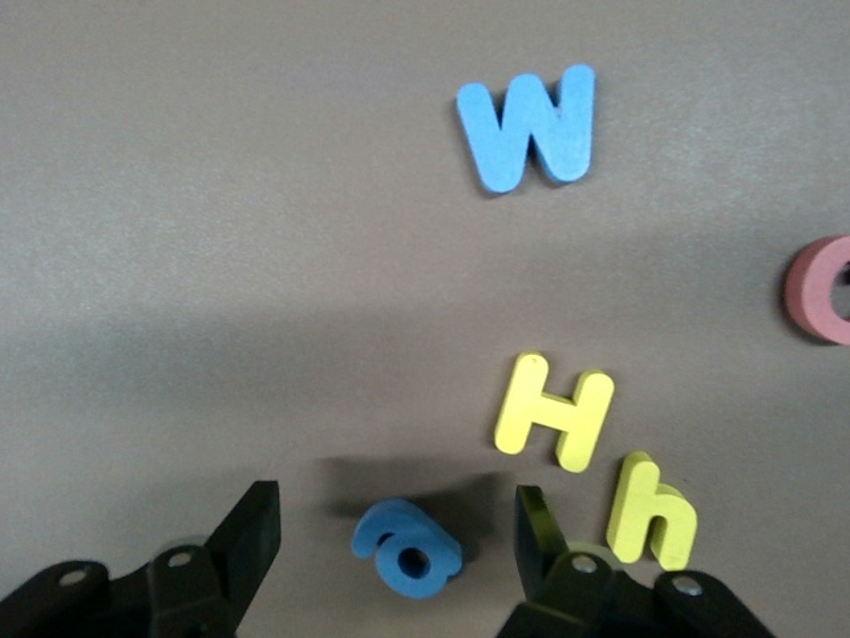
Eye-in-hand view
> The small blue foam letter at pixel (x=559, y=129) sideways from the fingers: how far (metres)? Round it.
right: 0.05
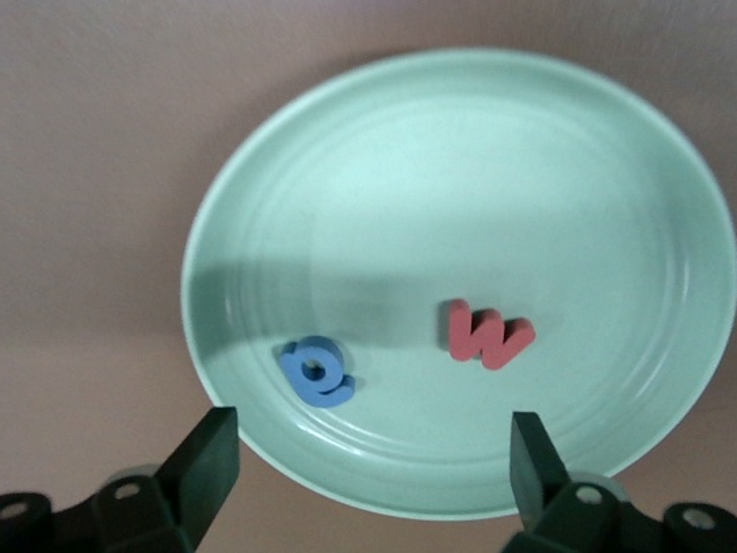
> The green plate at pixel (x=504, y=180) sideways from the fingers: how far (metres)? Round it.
right: 0.05
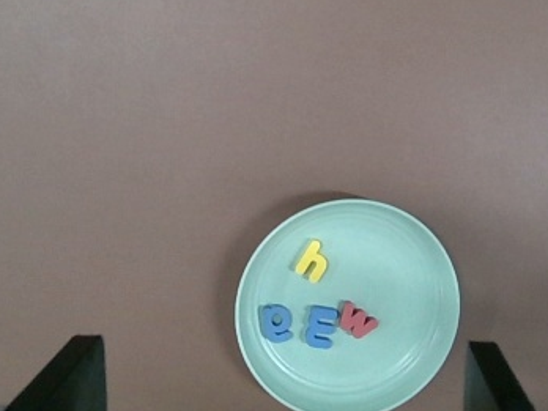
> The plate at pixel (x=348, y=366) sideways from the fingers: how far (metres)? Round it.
right: 0.03
